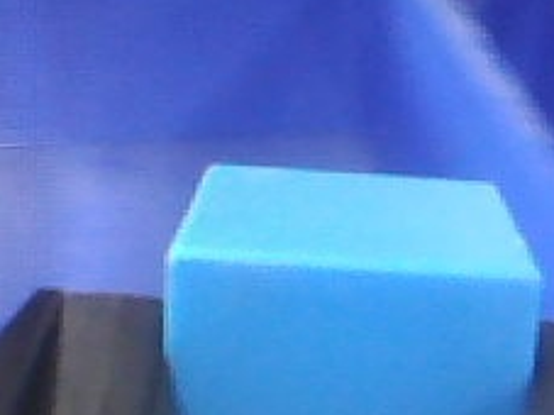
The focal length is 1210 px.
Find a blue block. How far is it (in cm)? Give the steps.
Position in the image: (350, 364)
Edge pixels: (175, 375), (523, 402)
Size in the image = sqrt((523 - 175)^2 + (402 - 375)^2) = 349 px
Physical size: about 3.3 cm
Distance from the camera = focal length * physical size / size in the image = 1210 * 3.3 / 349 = 11.4 cm
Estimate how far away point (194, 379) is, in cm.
11.3
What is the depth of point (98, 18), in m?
0.792
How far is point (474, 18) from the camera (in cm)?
90.7
